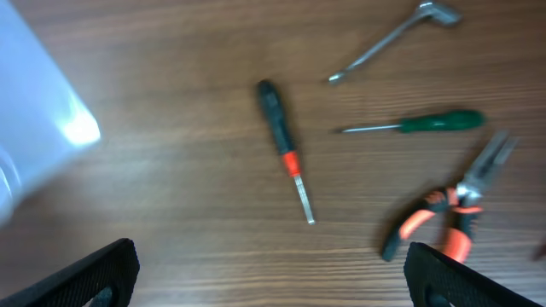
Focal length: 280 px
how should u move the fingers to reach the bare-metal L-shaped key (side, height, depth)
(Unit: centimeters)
right by 16.6 centimetres; up by 8.4 centimetres; forward by 22.4 centimetres
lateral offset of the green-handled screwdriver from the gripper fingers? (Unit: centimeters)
right by 17.2 centimetres
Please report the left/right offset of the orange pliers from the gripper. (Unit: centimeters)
right by 17.3 centimetres
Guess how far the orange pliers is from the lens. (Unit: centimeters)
about 25.5 centimetres
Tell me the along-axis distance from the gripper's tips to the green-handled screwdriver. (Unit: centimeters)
about 17.1 centimetres
